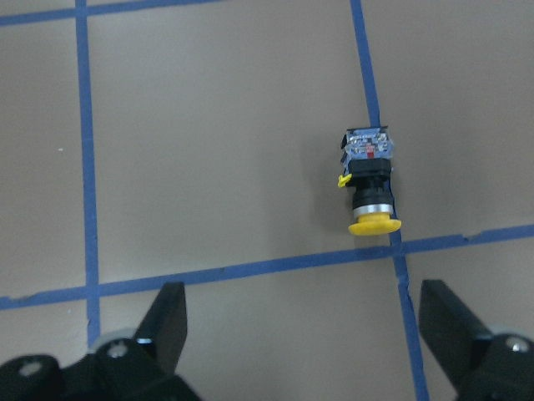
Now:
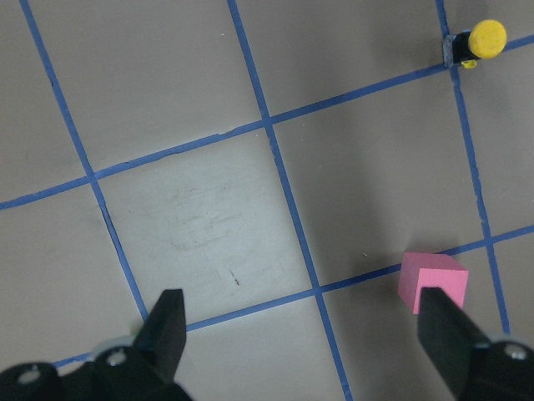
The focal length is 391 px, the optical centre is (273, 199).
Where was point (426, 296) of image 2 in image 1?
on the gripper
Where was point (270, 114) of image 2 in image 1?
[100, 280]
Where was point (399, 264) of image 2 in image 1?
out of view
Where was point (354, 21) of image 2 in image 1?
[255, 164]
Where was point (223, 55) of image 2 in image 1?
[52, 179]
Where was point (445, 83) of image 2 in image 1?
[385, 277]
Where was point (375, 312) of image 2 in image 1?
out of view
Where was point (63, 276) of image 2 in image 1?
out of view
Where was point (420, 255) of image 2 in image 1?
out of view
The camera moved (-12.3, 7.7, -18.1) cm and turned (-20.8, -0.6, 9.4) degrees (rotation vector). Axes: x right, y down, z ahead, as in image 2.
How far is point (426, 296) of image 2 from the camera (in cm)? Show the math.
In image 1: it moves with the camera, so can't triangulate
Depth ≈ 13.7 cm
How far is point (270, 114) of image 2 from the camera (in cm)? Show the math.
In image 1: (100, 280)
Lens distortion: small
With the camera's turn undone = (100, 280) rotated by (20.8, 0.6, -9.4) degrees = (112, 163)
Disparity in x = 112 − 270 = -158 px
Pixels from centre = 112 − 273 = -161 px
Depth = (focal length × move right − pixels from centre × move ahead) / disparity = (391 × (-12.3) − (-161) × (-18.1)) / (-158) = (-4809.3 − 2914.1) / (-158) = -7723.4 / (-158) = 48.9 cm
